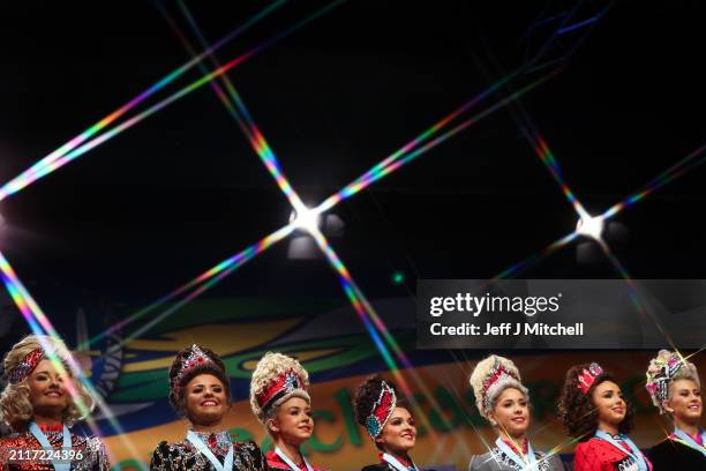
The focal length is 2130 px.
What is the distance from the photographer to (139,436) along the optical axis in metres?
13.3

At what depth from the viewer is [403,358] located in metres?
13.5

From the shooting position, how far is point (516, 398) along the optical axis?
34.3 feet

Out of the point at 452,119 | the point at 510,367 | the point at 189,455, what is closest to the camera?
the point at 189,455

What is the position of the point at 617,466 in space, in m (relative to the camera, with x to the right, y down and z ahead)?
(1.28, 1.12, 10.34)

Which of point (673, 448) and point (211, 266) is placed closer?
point (673, 448)

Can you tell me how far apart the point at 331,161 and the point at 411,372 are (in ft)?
4.80

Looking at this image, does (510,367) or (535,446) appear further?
(535,446)

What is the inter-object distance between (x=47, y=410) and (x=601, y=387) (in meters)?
3.04

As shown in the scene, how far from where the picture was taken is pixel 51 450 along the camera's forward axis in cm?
901

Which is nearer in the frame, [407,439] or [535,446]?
[407,439]

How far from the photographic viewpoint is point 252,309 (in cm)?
1362

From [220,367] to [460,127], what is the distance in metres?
3.66

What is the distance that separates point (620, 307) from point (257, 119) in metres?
2.71

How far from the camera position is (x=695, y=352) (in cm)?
1348

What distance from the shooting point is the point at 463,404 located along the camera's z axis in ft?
44.3

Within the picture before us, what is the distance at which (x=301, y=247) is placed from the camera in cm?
1357

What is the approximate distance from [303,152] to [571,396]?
283cm

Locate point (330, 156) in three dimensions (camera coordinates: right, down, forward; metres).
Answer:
(-0.14, -0.49, 13.13)

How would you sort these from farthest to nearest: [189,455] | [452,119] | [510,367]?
1. [452,119]
2. [510,367]
3. [189,455]

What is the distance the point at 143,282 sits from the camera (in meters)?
13.5

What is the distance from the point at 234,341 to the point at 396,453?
12.3 feet

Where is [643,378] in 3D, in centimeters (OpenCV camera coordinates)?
(184, 91, 1354)
